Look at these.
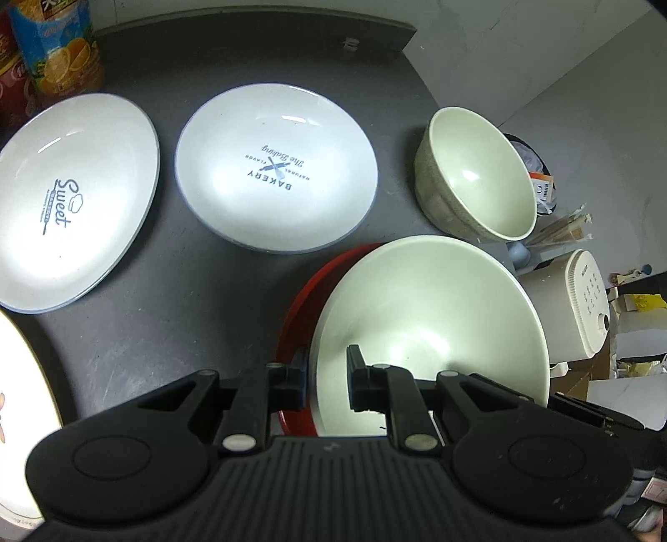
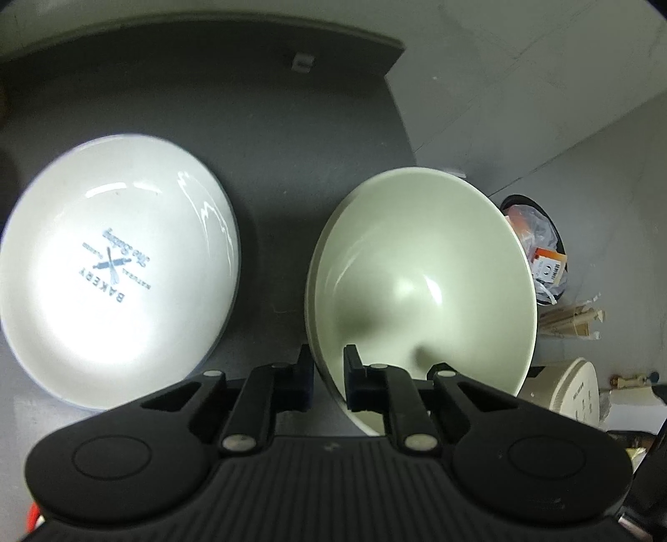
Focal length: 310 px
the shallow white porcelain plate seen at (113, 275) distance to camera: 6.4 inches.
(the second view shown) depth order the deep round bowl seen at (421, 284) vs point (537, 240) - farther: Point (537, 240).
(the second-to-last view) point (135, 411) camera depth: 2.5 inches.
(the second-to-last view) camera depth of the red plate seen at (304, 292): 6.7 inches.
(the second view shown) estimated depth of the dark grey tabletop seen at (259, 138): 8.8 inches.
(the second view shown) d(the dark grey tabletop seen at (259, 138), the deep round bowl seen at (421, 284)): 6.6 inches.
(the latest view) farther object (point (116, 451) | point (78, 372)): Point (78, 372).
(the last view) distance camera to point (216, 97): 8.6 inches.
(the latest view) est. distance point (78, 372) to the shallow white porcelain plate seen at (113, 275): 2.6 inches.
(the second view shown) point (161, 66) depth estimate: 8.1 inches.
